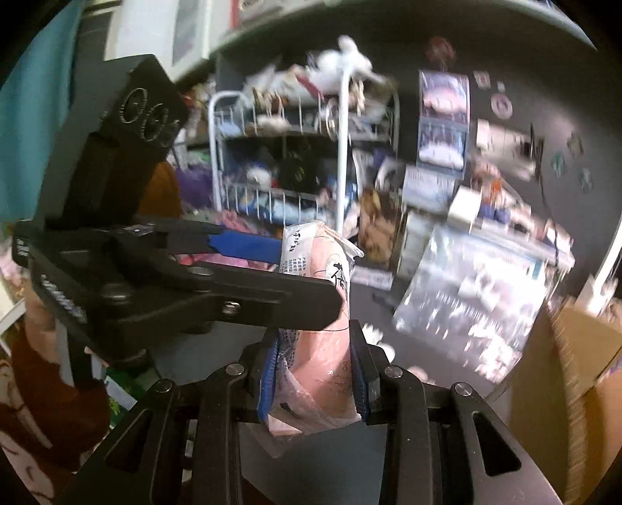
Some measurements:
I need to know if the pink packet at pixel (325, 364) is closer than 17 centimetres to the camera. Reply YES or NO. YES.
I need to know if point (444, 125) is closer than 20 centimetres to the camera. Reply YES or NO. NO.
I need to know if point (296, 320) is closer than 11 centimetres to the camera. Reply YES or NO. YES.
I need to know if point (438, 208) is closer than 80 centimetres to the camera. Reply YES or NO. YES.
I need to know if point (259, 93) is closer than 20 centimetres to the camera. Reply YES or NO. NO.
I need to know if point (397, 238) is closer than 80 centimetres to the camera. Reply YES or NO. YES.
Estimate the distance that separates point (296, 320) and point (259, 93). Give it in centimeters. A straight line from point (296, 320) to point (259, 93) would be 43.9 centimetres long.
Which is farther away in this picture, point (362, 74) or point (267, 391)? Looking at point (362, 74) and point (267, 391), the one further back is point (362, 74).
